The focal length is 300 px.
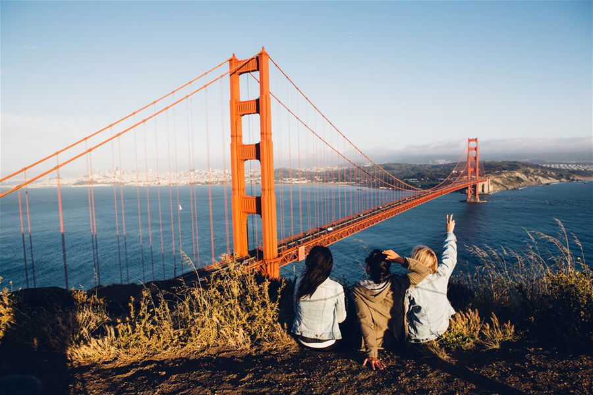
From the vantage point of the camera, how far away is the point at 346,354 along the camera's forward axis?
2990 millimetres

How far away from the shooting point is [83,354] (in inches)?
119

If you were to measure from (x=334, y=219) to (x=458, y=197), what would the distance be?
2031 inches

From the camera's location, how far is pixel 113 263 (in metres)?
29.5

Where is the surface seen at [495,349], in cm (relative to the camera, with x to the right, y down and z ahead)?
(201, 154, 304)

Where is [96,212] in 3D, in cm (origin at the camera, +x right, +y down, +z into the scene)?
(-4358, 323, 6556)

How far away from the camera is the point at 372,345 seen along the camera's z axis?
8.74 ft

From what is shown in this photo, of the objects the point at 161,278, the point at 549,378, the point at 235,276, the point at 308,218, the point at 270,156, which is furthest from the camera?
the point at 308,218

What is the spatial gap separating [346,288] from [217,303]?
78.5 inches

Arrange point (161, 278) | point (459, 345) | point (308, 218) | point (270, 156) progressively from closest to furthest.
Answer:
point (459, 345), point (270, 156), point (161, 278), point (308, 218)

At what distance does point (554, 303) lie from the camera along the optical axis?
132 inches

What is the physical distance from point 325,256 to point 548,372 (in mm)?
2118

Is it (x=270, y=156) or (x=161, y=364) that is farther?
(x=270, y=156)

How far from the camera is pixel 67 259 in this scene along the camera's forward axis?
30031 millimetres

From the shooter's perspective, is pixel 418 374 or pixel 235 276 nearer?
pixel 418 374

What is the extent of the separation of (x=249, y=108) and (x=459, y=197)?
79053 mm

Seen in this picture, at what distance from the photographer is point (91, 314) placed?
424cm

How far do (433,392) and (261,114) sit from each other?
36.9 feet

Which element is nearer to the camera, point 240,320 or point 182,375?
point 182,375

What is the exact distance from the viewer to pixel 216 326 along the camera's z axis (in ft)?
11.1

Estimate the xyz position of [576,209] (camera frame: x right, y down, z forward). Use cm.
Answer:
(4695, 205, 5050)

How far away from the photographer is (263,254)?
526 inches

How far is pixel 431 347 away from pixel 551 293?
5.77 ft
